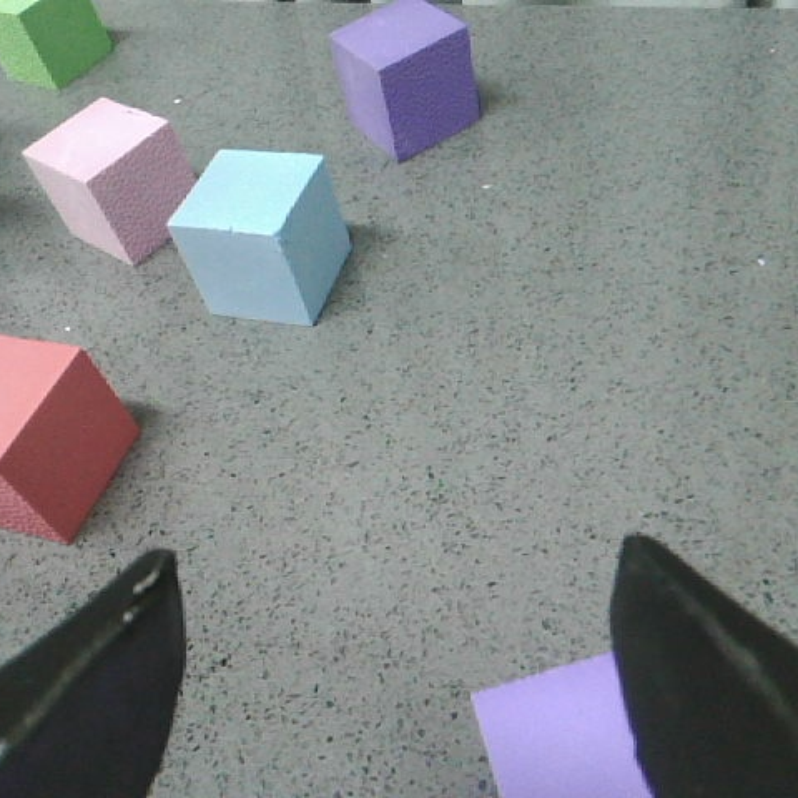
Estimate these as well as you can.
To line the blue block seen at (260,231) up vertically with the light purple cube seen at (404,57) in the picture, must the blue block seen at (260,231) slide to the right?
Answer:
yes
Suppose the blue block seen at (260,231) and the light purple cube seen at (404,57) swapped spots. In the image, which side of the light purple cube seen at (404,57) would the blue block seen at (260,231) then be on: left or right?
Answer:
right
